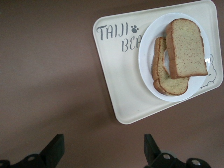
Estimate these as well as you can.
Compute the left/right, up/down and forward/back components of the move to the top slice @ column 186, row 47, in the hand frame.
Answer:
Right: 18.3 centimetres, up: 13.8 centimetres, forward: 16.7 centimetres.
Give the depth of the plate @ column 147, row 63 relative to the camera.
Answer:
35.3 centimetres.
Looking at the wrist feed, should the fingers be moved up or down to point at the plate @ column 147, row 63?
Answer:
Up.
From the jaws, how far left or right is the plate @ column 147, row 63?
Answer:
Right: 9.9 centimetres.
